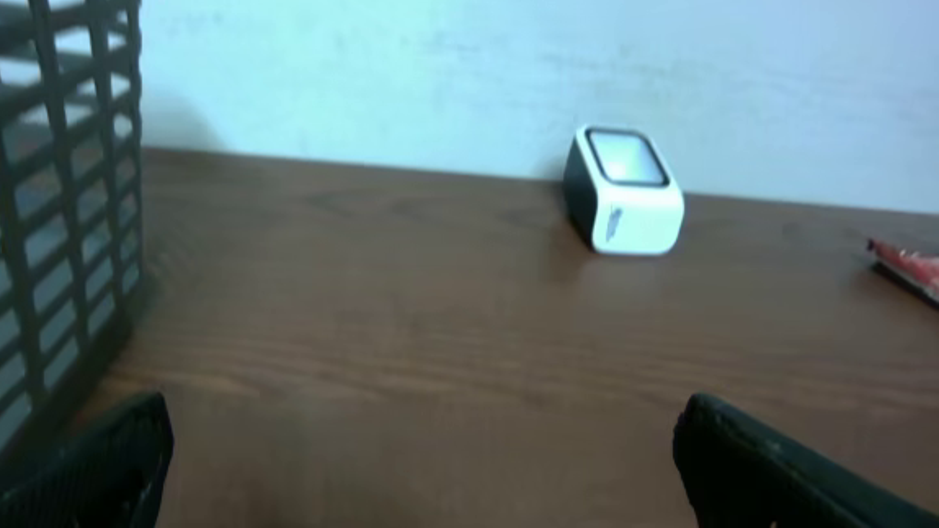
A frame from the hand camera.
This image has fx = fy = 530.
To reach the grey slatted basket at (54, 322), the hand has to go left.
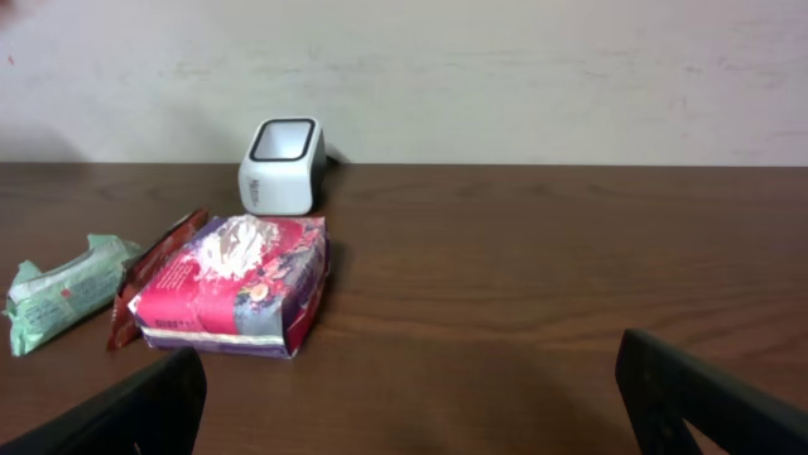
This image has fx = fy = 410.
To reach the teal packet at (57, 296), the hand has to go left.
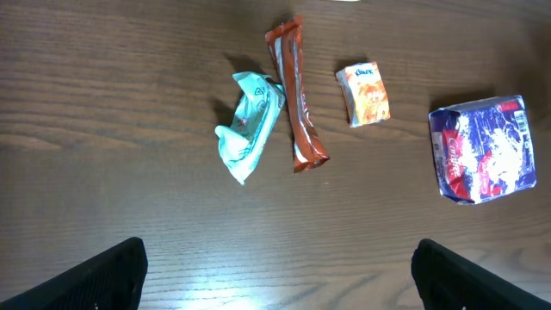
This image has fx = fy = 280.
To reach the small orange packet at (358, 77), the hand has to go right.
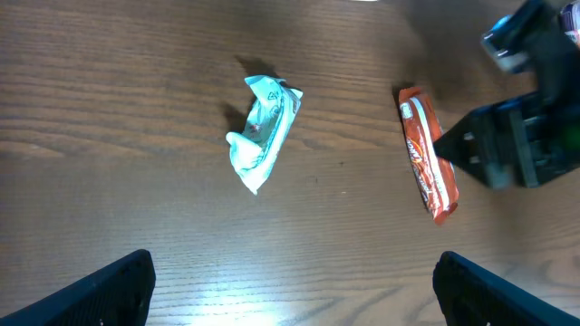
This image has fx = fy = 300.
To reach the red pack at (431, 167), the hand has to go right.
